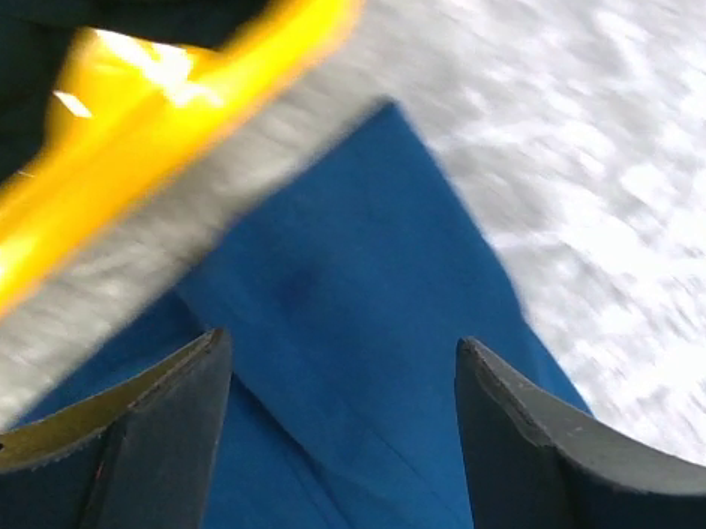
I want to know how far point [438, 95] is from the camera. Use inches. Round it.

9 inches

I want to know how far point [51, 514] is from the camera. Use inches. Round it.

3 inches

I want to know how far point [170, 480] is from the camera. Use inches. Round it.

4 inches

I want to know how far point [225, 450] is from the camera. Use inches. Round it.

9 inches

